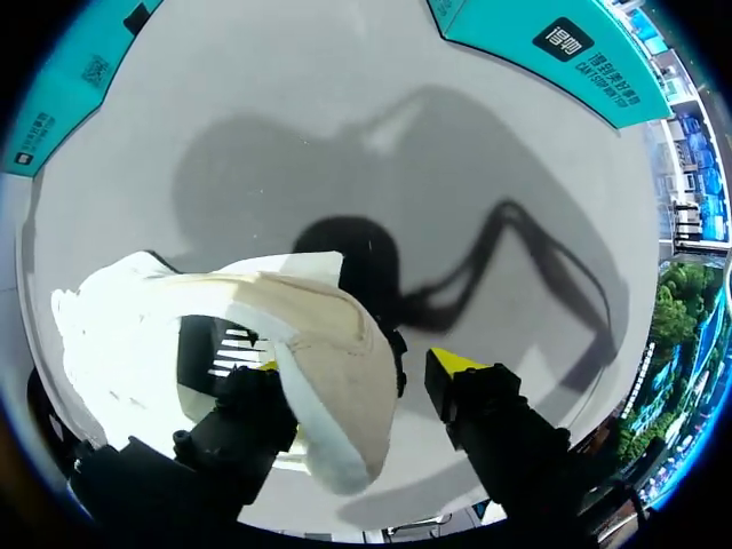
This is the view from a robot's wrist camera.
How far into the scene is pixel 509,136, counting from the camera? Use cm.
Answer:
I'd estimate 16.5 cm.
Let me know the depth of pixel 326,265. Use cm.
Answer:
Maybe 15.1 cm.
How far do you reckon pixel 491,142 is from pixel 398,331? Use cm.
Answer:
Just about 16.6 cm.
Tell me the distance from the camera to pixel 466,156. Use cm.
Answer:
I'd say 16.1 cm.
I'd like the distance from the camera to pixel 398,331. Use cm.
Answer:
16.5 cm from the camera.
